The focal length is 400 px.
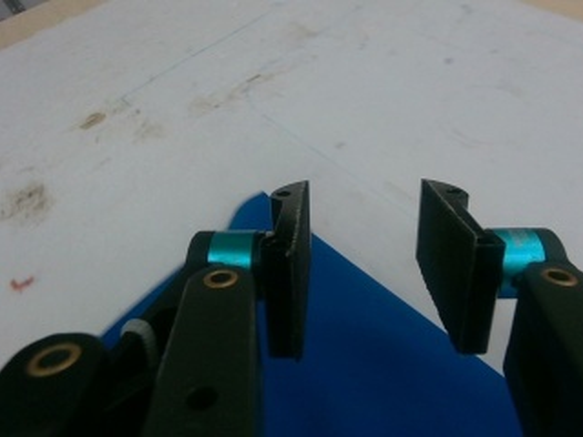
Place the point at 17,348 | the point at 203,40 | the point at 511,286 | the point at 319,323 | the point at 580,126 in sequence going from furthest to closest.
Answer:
the point at 203,40, the point at 580,126, the point at 17,348, the point at 319,323, the point at 511,286

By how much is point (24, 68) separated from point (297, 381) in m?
0.311

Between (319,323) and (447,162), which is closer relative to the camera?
(319,323)

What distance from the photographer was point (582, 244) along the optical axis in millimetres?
163

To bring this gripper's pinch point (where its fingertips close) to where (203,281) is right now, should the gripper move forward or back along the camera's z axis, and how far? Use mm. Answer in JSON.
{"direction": "back", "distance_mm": 37}

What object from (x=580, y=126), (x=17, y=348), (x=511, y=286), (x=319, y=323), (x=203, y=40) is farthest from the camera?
(x=203, y=40)

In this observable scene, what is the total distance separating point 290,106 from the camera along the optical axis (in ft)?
0.803

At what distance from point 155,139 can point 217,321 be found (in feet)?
0.667

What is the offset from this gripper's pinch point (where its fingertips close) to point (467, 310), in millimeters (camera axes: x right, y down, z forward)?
(20, 12, -27)

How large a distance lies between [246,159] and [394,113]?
90 millimetres

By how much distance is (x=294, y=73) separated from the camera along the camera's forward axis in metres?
0.264

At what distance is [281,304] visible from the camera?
3.32 inches

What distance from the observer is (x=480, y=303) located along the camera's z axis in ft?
0.271

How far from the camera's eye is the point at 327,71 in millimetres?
260

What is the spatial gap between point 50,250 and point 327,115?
0.164m

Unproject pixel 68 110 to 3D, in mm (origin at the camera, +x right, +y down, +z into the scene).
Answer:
(-146, -71, 272)

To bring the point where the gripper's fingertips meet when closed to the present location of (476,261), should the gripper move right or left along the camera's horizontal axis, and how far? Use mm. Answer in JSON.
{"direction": "right", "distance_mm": 20}

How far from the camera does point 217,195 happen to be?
21.2 cm

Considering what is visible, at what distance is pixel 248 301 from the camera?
0.068 meters

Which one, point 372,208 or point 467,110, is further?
point 467,110

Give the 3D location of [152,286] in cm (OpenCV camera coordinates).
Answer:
(-6.3, 3.1, 18.6)

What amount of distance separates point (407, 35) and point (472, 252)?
0.241m

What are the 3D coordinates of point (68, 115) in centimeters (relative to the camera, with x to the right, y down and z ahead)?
(-14.4, -6.7, 26.9)

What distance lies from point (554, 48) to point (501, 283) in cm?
24.0

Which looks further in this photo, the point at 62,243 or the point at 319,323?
the point at 62,243

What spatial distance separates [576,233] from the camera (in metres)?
0.166

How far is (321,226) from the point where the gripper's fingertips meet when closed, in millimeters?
80
